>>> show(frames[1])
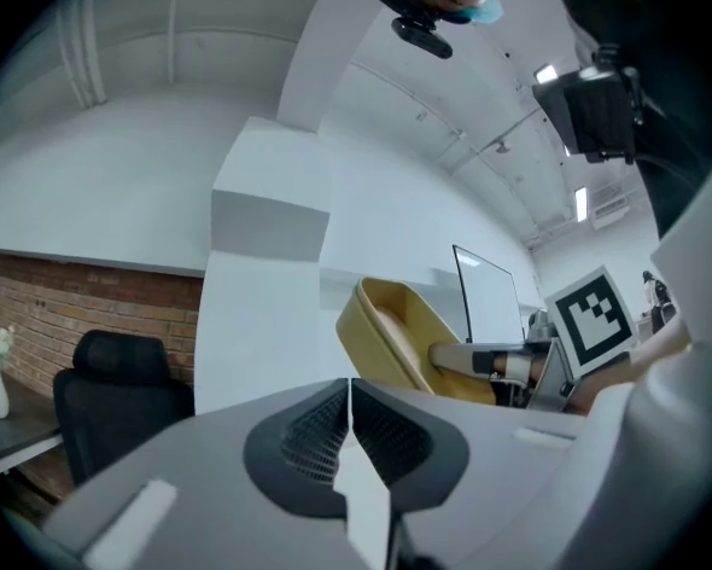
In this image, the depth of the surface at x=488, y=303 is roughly 113.9 cm.
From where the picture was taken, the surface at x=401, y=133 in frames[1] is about 159.2 cm away.
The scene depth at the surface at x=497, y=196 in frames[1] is 233.3 cm.
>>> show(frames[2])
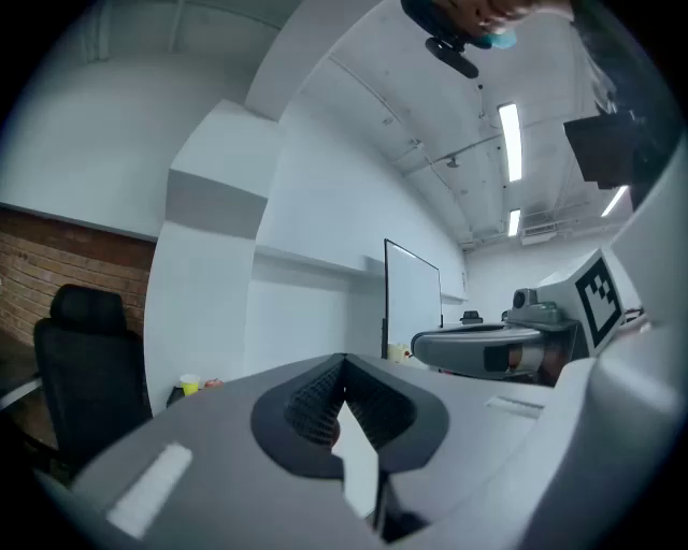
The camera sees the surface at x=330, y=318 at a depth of 109.9 cm.
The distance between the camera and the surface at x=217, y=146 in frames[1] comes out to 68.9 cm.
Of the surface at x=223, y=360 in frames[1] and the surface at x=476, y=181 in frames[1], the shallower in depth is the surface at x=223, y=360 in frames[1].
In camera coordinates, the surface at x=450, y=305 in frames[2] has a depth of 311.4 cm.
